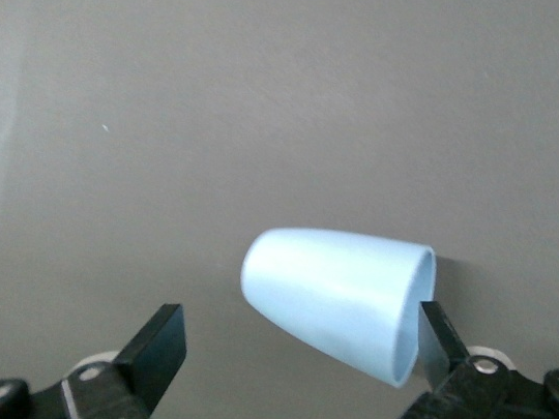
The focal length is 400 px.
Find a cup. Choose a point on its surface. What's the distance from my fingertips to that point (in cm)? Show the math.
Where the fingertips would meet: pixel (303, 328), depth ≈ 16.4 cm
Cup: pixel (347, 292), depth ≈ 21.0 cm
Forward = object depth - fingertip depth = 21.0 - 16.4 = 4.6 cm
Right of the fingertips ≈ 2.0 cm
Down from the fingertips ≈ -0.2 cm
Distance = √(forward² + right² + down²) = √(4.6² + 2.0² + (-0.2)²) = 5.0 cm
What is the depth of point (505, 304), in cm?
24.5
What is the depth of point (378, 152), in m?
0.282
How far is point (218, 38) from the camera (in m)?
0.340
